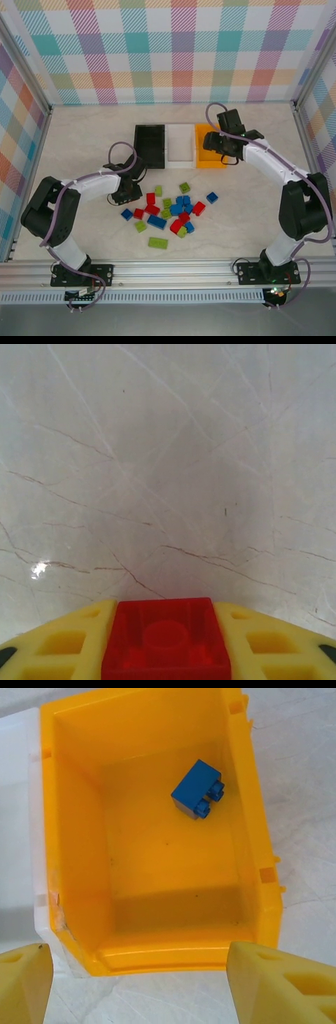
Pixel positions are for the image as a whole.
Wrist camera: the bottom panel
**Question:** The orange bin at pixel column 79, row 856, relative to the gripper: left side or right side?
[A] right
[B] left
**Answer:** B

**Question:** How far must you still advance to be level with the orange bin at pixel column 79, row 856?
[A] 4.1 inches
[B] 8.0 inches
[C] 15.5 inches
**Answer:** A

